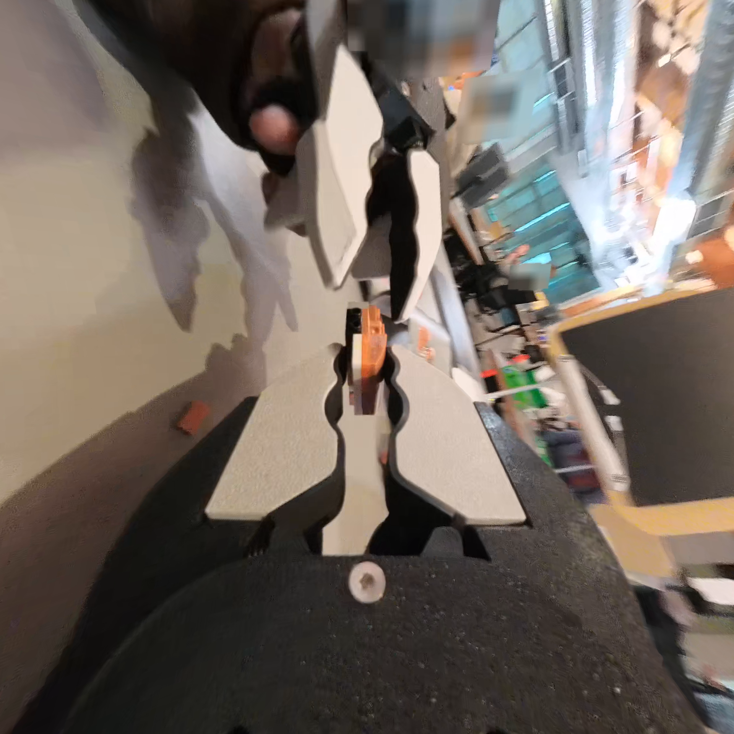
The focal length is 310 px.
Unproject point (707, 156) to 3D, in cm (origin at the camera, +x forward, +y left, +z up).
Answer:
(278.0, -307.0, 190.4)

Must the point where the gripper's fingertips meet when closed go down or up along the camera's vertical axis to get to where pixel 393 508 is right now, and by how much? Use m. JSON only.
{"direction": "down", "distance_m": 0.044}

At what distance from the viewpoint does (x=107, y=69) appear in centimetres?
18.0

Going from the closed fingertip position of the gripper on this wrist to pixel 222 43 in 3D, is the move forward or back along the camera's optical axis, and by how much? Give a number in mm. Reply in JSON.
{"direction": "forward", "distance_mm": 20}

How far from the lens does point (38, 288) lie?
120 mm

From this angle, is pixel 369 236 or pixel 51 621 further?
pixel 369 236

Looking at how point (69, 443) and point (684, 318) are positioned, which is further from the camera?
point (684, 318)

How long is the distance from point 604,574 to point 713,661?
6.190 m

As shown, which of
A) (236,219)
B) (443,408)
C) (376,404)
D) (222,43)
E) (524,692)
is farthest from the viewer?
(236,219)

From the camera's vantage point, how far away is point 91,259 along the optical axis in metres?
0.138

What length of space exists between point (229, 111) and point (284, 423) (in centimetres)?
20.6

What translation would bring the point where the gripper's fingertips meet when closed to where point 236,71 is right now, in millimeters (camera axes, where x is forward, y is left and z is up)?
(26, 72, 156)

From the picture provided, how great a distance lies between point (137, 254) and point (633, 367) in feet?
2.062

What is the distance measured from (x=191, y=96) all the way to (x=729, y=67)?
384.7 centimetres

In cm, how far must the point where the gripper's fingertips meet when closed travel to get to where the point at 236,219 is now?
15.7

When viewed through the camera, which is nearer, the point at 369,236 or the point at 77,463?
the point at 77,463

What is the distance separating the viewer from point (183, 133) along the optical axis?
21.0 cm

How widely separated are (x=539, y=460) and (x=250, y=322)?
17.9 centimetres

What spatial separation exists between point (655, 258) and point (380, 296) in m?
6.027

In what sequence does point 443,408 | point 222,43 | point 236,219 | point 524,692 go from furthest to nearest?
1. point 236,219
2. point 222,43
3. point 443,408
4. point 524,692

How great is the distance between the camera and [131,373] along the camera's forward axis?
13.5cm

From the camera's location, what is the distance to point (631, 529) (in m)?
1.397

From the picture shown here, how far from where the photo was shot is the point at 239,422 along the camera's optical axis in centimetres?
8.5

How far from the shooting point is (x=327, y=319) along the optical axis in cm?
27.3

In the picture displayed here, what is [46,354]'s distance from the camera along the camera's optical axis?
0.115 metres

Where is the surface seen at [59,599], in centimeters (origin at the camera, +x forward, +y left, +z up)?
(9.7, 9.6, -7.3)

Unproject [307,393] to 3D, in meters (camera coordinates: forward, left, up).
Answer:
(0.097, 0.019, -0.008)
